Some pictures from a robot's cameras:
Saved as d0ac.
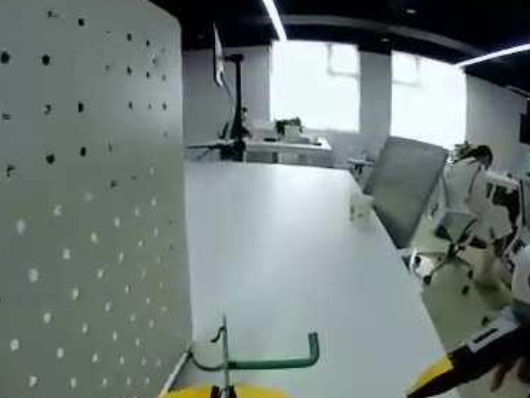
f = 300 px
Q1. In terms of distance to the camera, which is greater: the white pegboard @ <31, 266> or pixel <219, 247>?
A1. pixel <219, 247>

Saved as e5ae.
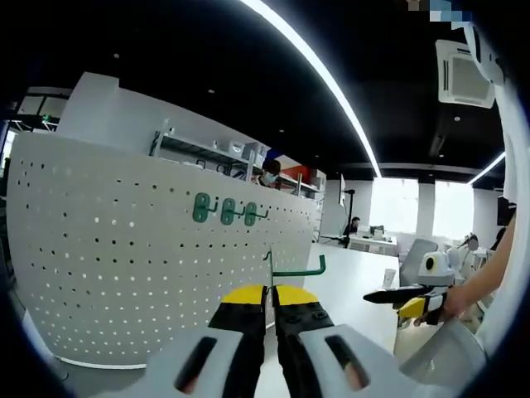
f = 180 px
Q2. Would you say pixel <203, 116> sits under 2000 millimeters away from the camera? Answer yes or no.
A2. no

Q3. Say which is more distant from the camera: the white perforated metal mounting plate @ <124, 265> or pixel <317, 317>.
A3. the white perforated metal mounting plate @ <124, 265>

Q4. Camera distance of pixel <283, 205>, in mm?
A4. 401 millimeters

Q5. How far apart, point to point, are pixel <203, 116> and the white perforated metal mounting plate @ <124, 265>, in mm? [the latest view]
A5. 3115 millimeters

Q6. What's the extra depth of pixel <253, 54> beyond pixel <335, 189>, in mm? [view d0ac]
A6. 3898 millimeters

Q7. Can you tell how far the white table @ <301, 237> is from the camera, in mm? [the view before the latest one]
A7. 722 millimeters

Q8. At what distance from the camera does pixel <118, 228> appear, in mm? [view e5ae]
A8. 161 millimeters

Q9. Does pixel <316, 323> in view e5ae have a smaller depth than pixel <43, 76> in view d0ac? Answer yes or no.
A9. yes

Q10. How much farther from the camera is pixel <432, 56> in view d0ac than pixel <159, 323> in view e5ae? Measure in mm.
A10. 4372 millimeters

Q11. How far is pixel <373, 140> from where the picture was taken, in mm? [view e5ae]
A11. 3260 millimeters

